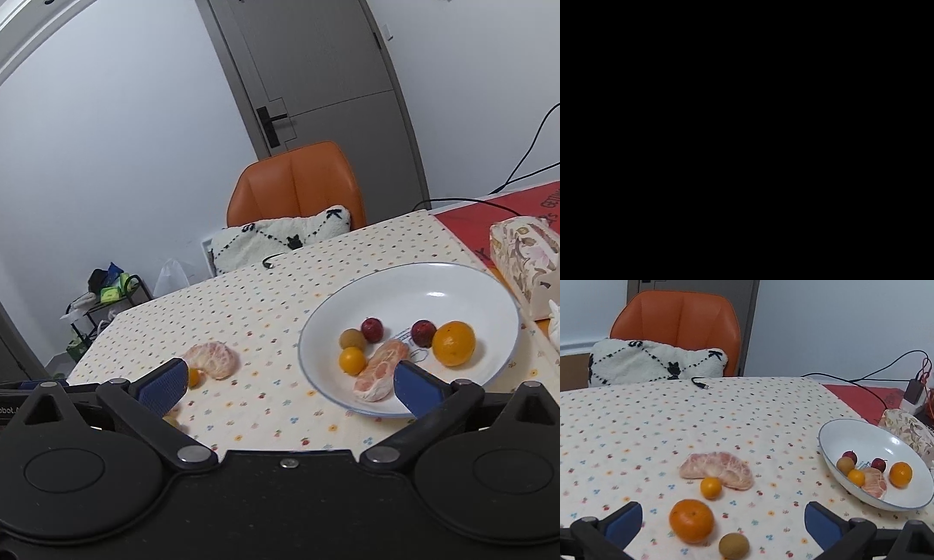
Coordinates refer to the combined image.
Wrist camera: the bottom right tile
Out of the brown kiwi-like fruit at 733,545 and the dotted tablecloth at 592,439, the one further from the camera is the dotted tablecloth.
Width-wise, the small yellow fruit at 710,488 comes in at twenty-five millimetres.
